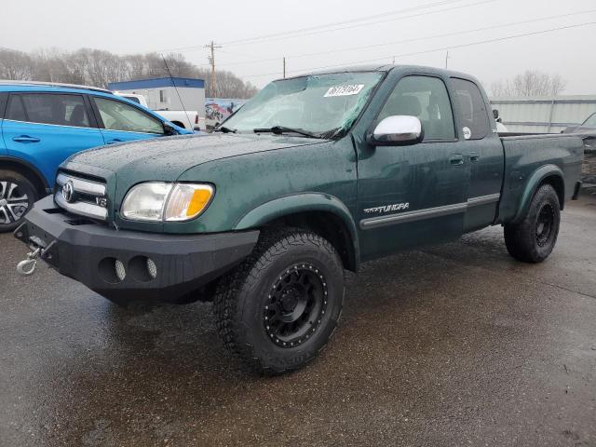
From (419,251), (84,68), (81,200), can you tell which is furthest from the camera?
(84,68)

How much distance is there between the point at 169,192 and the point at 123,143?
1011 millimetres

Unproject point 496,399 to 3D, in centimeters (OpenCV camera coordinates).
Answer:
(104, 92, 242)

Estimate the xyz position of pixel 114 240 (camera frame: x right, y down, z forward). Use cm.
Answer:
(-87, 8, 219)

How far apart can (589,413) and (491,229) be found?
428cm

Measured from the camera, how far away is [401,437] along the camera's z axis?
2123 millimetres

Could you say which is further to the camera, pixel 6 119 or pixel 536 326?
pixel 6 119

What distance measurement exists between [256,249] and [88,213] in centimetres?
92

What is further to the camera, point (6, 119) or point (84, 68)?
point (84, 68)

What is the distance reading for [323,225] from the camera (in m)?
2.88

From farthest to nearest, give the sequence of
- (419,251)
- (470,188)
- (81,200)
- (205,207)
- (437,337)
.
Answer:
(419,251), (470,188), (437,337), (81,200), (205,207)

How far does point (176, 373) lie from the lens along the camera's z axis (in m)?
2.63

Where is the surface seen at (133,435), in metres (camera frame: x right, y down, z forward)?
(-0.75, 0.97, 2.11)

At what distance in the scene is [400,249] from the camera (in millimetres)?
3285

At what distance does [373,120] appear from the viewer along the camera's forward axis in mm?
2943

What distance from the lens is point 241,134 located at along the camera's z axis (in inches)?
127

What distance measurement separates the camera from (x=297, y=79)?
12.0ft

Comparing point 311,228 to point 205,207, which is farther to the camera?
point 311,228

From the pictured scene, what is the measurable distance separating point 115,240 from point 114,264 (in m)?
0.15

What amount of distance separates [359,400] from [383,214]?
1.17 metres

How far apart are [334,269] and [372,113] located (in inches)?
41.3

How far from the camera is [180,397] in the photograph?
7.89ft

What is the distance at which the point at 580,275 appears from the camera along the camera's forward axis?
4.44 m
